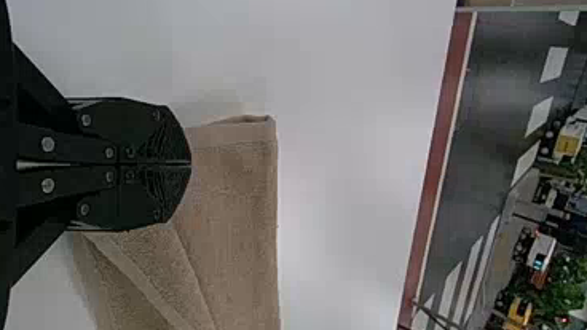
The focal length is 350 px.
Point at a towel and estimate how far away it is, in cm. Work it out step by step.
Pixel: (177, 276)
Edges: (73, 239), (274, 236)
Size in pixels = √((274 − 73)² + (239 − 236)²) = 201 px
True size ≈ 15.6 cm
Depth = focal length × true size / size in pixels = 350 × 15.6 / 201 = 27.2 cm
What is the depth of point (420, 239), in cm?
326.7
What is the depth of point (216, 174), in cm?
26.1
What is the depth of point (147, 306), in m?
0.249
